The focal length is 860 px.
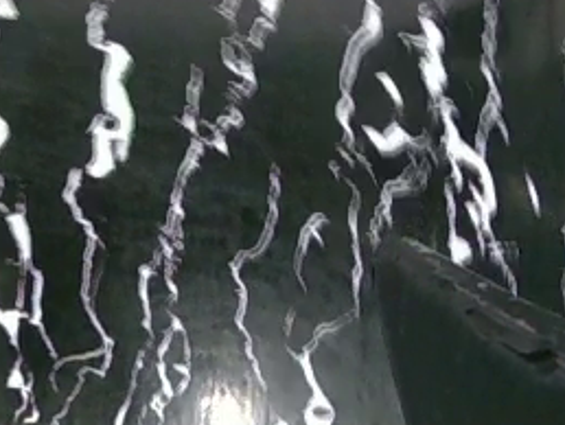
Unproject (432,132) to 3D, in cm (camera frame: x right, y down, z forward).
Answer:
(5.8, -3.2, 34.8)

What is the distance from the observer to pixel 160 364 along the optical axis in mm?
306

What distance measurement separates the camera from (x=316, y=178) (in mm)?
332

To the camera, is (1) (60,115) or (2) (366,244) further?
(2) (366,244)

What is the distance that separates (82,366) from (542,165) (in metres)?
0.196

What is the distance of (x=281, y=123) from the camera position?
13.06 inches

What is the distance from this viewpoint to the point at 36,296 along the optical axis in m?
0.297

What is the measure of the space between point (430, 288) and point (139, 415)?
0.193m

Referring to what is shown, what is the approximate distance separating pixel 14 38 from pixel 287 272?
0.444 feet

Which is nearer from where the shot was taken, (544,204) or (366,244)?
(366,244)

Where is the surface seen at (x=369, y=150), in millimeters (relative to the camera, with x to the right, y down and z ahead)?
(32, -25, 340)

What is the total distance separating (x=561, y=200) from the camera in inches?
14.10

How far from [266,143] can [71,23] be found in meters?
0.088

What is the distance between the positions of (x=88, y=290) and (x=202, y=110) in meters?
0.080

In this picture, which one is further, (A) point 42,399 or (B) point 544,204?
(B) point 544,204

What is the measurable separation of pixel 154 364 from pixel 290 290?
0.057 meters

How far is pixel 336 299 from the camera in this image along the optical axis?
32.7 centimetres

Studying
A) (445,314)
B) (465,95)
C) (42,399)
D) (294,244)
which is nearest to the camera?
(445,314)

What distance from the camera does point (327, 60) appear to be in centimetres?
34.1

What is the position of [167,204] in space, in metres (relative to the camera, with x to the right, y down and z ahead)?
(-0.043, -0.003, 0.315)

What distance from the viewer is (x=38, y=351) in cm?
29.5

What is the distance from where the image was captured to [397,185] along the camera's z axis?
1.117ft

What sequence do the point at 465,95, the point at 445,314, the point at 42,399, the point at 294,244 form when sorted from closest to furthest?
1. the point at 445,314
2. the point at 42,399
3. the point at 294,244
4. the point at 465,95
